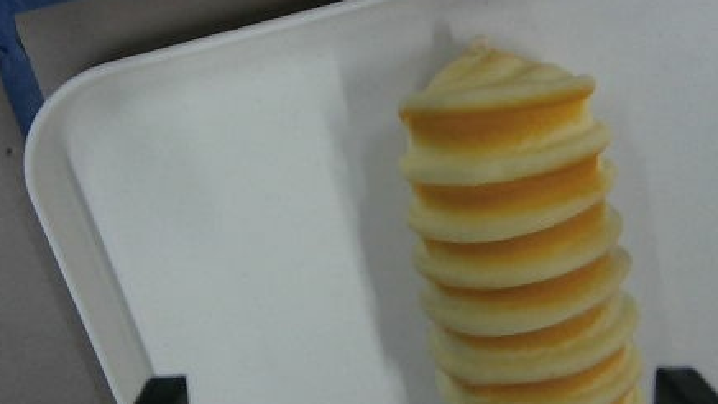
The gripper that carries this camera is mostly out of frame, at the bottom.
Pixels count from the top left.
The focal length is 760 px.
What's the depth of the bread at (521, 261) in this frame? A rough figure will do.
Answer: 8 inches
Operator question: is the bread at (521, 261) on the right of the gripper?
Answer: yes
